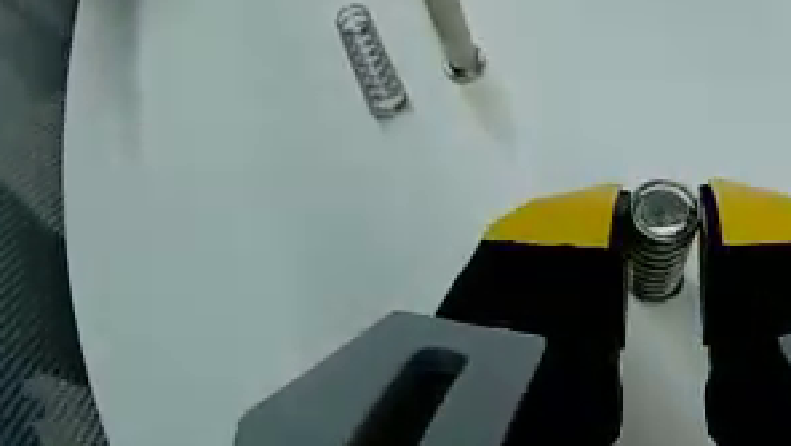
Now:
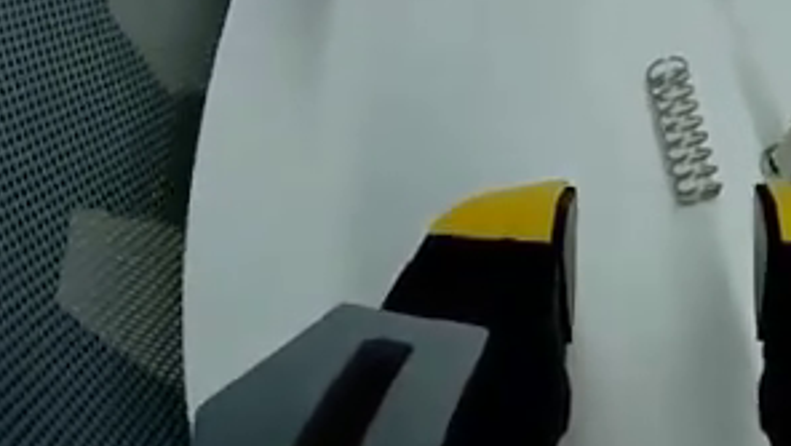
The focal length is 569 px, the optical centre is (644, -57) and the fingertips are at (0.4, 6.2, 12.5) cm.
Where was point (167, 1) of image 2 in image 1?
[23, 146]
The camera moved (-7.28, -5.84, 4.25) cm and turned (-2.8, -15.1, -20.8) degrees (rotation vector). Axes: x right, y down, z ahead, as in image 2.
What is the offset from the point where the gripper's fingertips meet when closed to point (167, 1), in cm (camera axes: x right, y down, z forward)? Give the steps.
Same point in image 1: (23, 146)
Lens distortion: too large to triangulate
Estimated depth ≈ 18.5 cm
Right of the camera ≈ -21.2 cm
Down from the camera ≈ 2.6 cm
Offset = (right, down, depth) - fingertips = (-21.2, 2.6, 18.5) - (0.4, 6.2, 12.5) = (-21.6, -3.6, 6.0) cm
Would closing now pinch that exact spot? no
